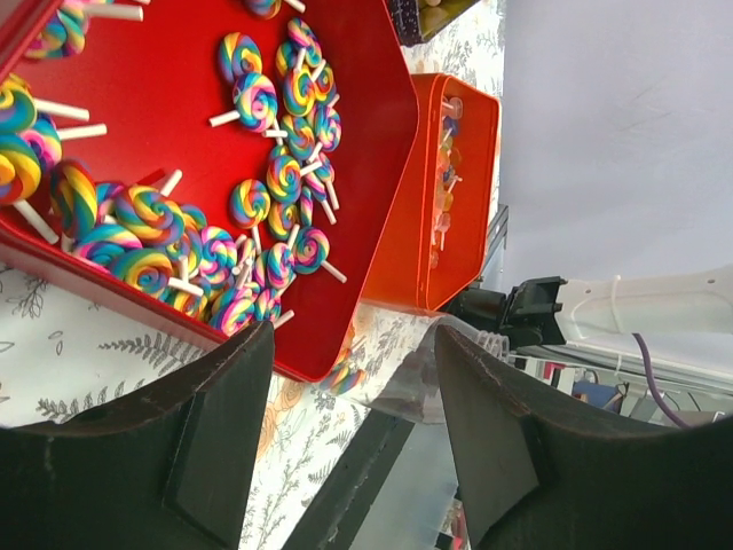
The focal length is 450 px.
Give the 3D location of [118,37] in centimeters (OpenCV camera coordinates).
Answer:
(-8.9, -9.0, 16.5)

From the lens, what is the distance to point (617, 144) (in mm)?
702

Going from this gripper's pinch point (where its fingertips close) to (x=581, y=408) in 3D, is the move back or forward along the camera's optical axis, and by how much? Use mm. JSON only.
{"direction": "back", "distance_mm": 71}

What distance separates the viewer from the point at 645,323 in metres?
0.501

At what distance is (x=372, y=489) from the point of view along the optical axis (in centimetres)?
47.9

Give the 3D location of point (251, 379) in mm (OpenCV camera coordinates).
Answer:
(-28, 27, 120)

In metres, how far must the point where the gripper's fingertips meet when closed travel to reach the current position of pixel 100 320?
0.107

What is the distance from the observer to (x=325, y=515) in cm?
39.0

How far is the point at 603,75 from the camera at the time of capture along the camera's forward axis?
0.662m

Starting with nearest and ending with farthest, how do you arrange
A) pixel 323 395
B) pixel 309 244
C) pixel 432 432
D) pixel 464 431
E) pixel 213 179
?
1. pixel 464 431
2. pixel 213 179
3. pixel 309 244
4. pixel 323 395
5. pixel 432 432

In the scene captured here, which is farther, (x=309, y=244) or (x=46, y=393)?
(x=309, y=244)

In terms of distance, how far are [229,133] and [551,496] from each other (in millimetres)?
211

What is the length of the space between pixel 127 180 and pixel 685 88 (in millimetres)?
751

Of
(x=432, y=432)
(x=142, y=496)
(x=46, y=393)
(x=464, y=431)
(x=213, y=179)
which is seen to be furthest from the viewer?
(x=432, y=432)

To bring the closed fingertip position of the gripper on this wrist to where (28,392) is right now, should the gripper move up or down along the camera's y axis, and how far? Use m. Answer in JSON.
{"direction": "down", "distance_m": 0.023}

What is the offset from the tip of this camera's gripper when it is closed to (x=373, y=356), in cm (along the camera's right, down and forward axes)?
(1.2, 3.3, 14.8)

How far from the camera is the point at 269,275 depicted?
24.4cm

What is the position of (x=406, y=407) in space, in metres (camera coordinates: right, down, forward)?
(0.031, 0.081, 0.283)

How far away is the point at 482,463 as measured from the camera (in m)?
0.094

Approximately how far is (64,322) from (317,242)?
13.5 centimetres

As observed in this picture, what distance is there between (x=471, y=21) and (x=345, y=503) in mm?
540

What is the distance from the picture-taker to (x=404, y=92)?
10.62 inches

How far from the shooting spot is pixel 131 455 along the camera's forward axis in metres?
0.058

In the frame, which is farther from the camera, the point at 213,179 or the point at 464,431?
the point at 213,179

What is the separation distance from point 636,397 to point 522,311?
1.690 ft

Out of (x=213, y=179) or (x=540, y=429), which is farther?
(x=213, y=179)
